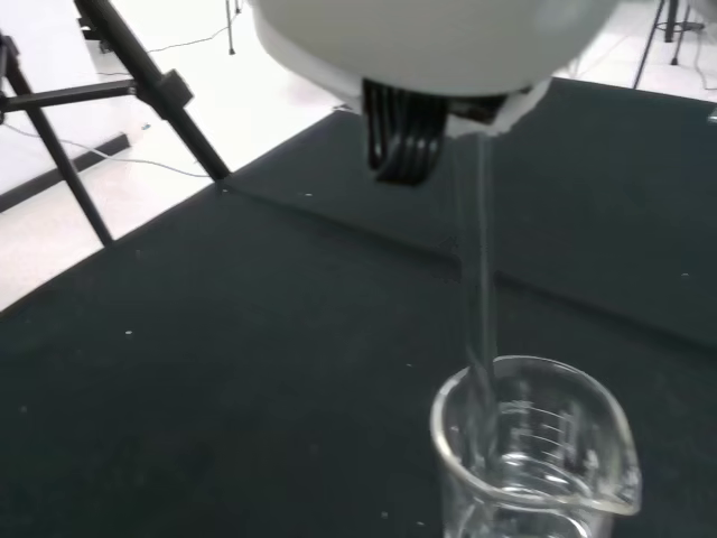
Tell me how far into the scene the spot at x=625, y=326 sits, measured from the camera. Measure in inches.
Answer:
16.5 in.
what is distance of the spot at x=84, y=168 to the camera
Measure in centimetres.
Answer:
It's roughly 223.3 cm from the lens.
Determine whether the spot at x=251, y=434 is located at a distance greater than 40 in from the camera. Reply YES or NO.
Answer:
NO.
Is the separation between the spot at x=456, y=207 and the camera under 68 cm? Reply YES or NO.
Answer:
YES.
